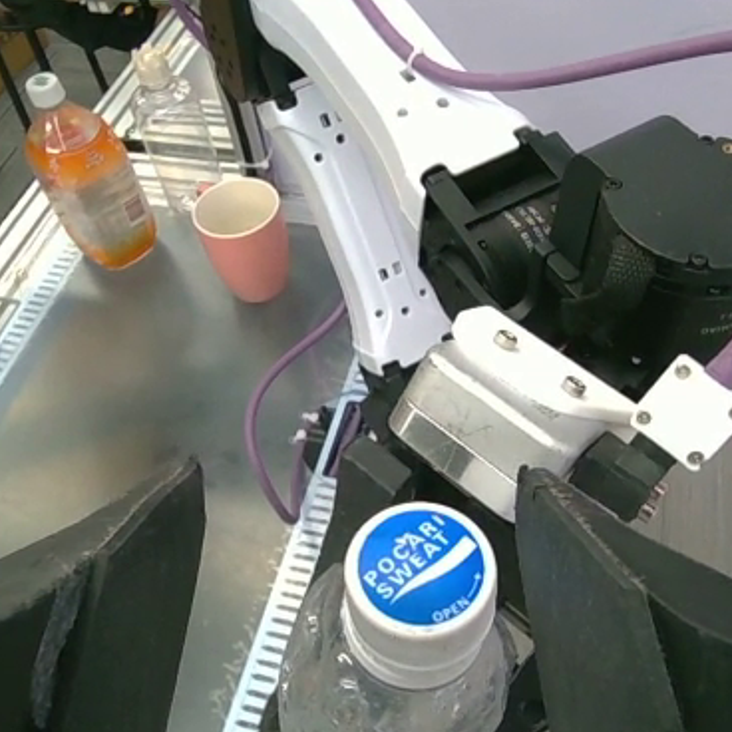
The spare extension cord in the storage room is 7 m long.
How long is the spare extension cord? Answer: 7 m
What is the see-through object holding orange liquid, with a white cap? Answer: A plastic drink bottle
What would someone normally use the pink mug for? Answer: It is normally used for drinking beverages such as coffee or tea.
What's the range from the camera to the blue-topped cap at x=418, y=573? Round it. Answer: 6 inches
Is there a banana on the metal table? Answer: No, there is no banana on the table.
